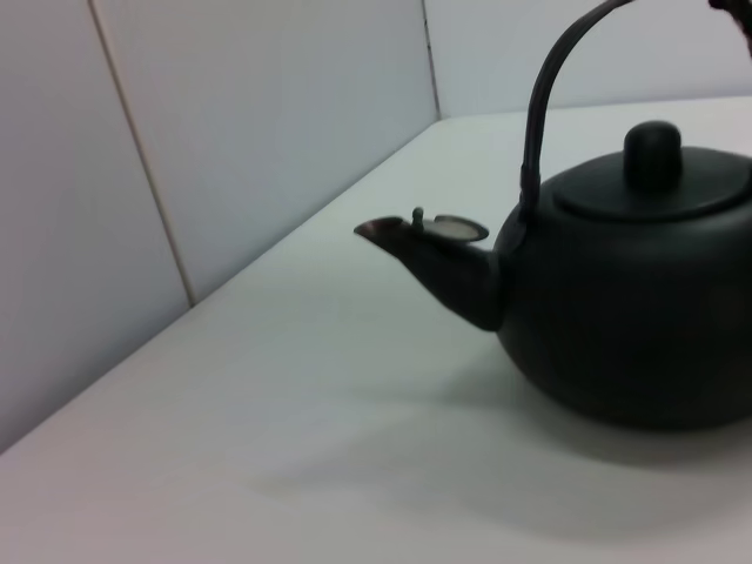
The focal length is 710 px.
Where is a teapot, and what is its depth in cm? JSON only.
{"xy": [635, 319], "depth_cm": 24.8}
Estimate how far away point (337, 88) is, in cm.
59.9
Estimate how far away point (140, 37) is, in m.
0.424
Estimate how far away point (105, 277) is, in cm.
41.9
